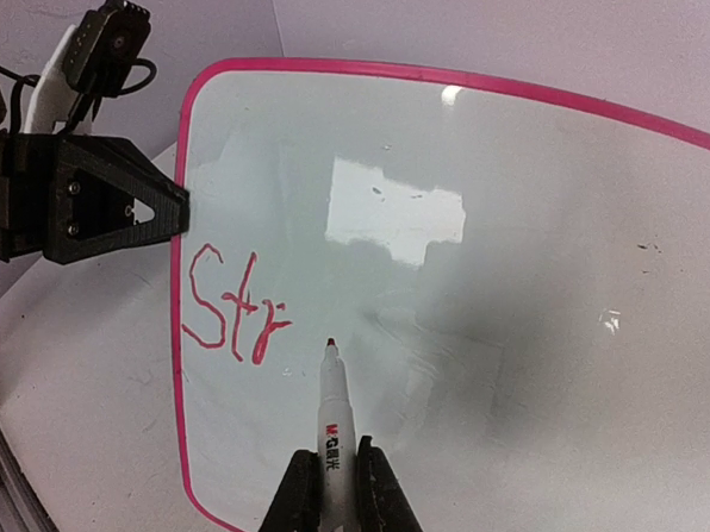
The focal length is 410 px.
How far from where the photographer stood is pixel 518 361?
0.15 m

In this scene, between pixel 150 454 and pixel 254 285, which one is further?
pixel 150 454

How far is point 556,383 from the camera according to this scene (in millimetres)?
149

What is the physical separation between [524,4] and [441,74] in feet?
1.47

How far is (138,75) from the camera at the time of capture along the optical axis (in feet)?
1.72

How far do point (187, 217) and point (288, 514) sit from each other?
0.510 ft

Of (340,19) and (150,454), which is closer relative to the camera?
(150,454)

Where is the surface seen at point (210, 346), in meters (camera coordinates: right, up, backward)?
(-0.074, -0.042, -0.200)

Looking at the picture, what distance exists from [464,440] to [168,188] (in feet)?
0.59

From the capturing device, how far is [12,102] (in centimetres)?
17.5

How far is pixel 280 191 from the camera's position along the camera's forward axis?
0.556ft

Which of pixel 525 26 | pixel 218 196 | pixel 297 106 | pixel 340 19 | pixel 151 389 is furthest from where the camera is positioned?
pixel 340 19

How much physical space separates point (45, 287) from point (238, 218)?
1.481 feet

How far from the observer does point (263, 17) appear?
27.24 inches

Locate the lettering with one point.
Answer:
[231,313]

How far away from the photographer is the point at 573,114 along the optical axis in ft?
0.42

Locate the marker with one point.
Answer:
[335,408]

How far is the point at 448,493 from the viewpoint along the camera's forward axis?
0.17m

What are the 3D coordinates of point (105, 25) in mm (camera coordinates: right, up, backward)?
(-127, 124, -158)
